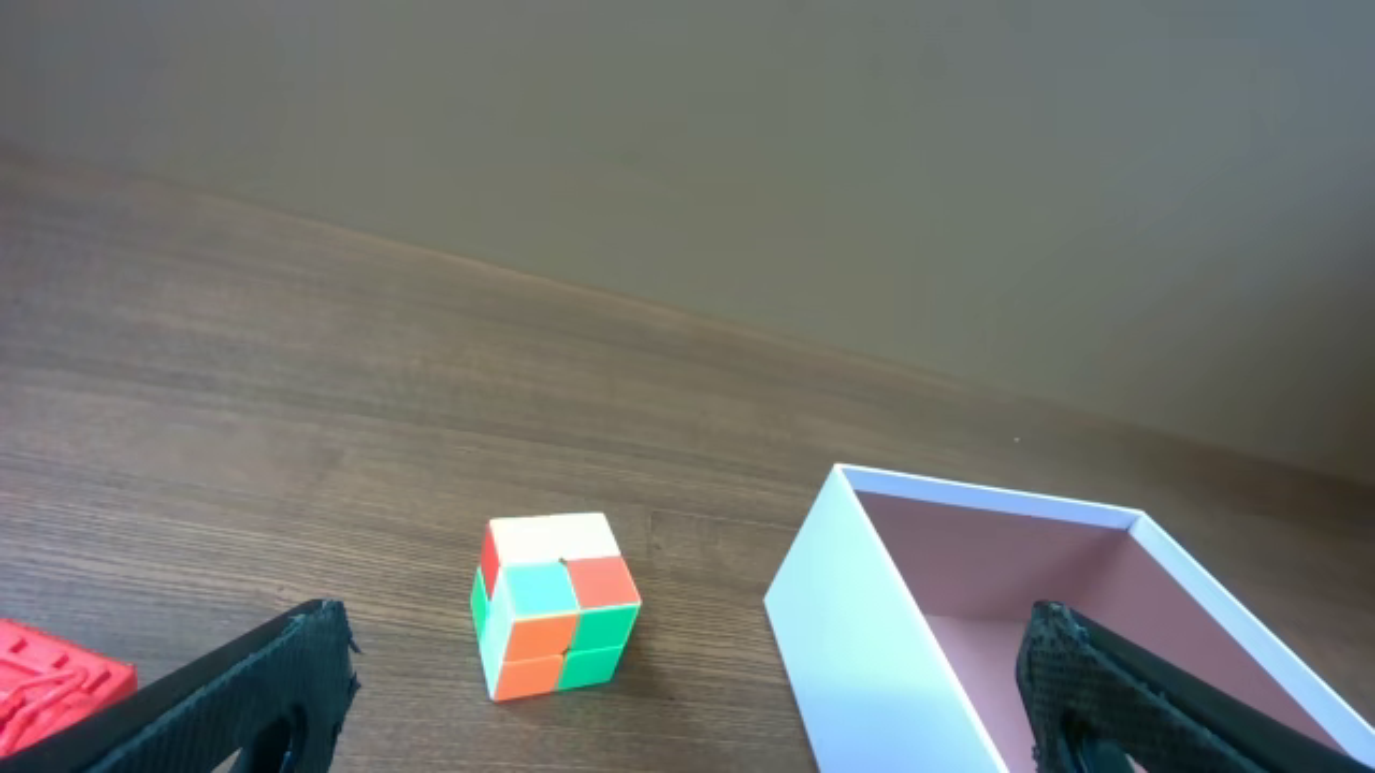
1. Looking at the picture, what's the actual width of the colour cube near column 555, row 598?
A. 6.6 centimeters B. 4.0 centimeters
A
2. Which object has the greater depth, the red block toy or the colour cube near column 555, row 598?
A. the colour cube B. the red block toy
A
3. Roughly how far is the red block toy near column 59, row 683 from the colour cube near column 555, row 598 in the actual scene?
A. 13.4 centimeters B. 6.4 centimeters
A
